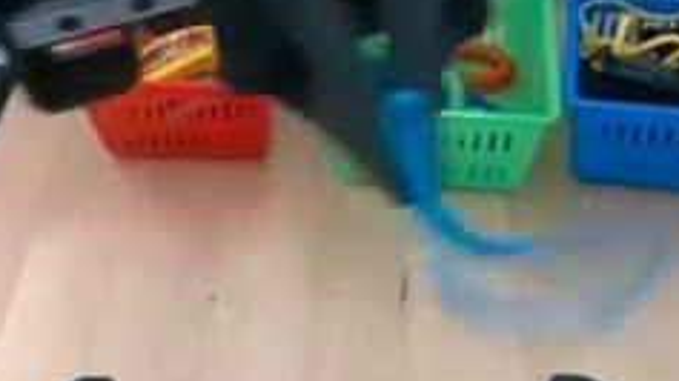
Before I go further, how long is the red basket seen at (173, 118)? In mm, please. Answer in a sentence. The overall length of the red basket seen at (173, 118) works out to 97 mm.
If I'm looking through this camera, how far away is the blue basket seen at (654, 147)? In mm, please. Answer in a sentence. The estimated depth of the blue basket seen at (654, 147) from the camera is 441 mm.
